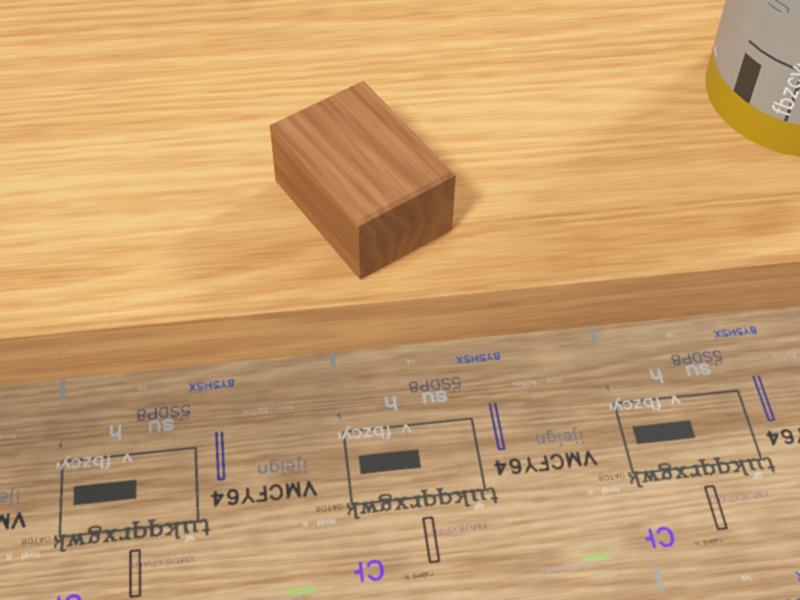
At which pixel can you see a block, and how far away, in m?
(363, 178), 0.392 m

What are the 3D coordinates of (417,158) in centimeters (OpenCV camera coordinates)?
(0.6, -4.5, 39.8)

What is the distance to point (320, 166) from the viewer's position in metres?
0.395

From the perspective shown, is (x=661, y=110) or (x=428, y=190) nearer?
(x=428, y=190)

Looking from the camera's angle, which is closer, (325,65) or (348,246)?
(348,246)

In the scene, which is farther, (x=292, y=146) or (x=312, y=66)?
(x=312, y=66)

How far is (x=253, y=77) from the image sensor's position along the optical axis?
1.515ft

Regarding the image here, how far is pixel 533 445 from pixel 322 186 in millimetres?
1022

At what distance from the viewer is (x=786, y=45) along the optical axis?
1.338 feet

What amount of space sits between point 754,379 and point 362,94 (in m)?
1.116

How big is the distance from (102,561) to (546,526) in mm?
467

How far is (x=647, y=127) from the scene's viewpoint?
44.8 cm

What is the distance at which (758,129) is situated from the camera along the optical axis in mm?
439

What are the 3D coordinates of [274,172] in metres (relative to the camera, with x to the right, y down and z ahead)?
(-0.043, -0.044, 0.426)

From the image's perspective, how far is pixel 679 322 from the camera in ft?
4.863

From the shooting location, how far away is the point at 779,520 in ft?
4.357

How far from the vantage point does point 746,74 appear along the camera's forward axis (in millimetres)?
428

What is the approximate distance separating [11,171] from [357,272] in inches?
5.12
